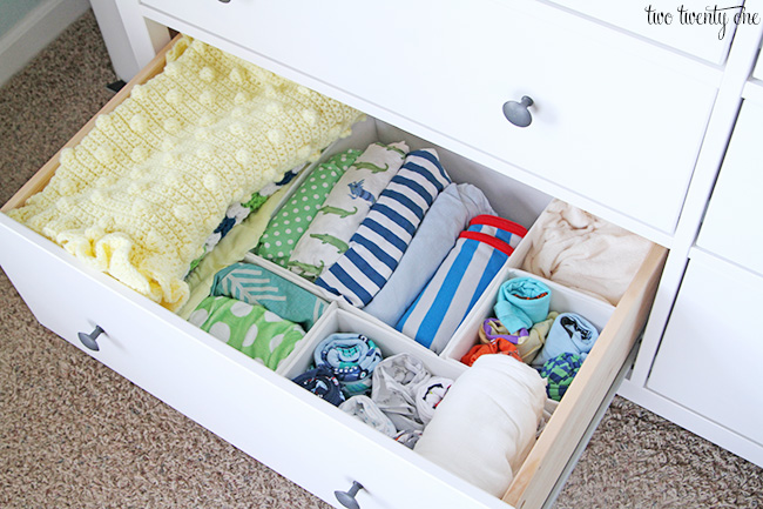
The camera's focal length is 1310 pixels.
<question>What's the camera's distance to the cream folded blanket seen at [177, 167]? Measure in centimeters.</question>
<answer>Estimated at 167.0 cm.</answer>
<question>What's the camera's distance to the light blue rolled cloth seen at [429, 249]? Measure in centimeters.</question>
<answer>Estimated at 179.6 cm.</answer>
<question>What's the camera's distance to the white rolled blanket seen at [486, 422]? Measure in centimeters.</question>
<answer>Estimated at 152.4 cm.</answer>
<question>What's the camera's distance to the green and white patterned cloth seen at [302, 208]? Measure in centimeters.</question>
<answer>Estimated at 182.9 cm.</answer>
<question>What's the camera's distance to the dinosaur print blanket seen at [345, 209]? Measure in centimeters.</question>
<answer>Estimated at 182.9 cm.</answer>
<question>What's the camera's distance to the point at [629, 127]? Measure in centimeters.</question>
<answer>Estimated at 141.3 cm.</answer>
